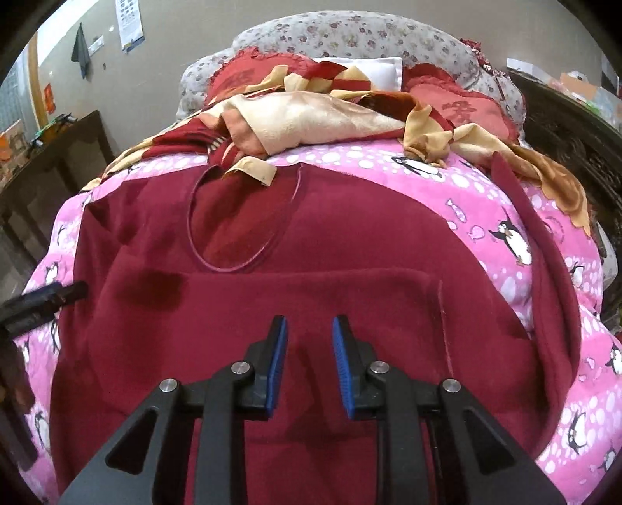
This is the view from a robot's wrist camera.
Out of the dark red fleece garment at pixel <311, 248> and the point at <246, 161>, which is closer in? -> the dark red fleece garment at pixel <311, 248>
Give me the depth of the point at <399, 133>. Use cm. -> 25 cm
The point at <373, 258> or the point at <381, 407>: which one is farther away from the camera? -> the point at <373, 258>
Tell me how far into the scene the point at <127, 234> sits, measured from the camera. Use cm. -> 19 cm
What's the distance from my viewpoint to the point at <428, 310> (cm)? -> 13 cm
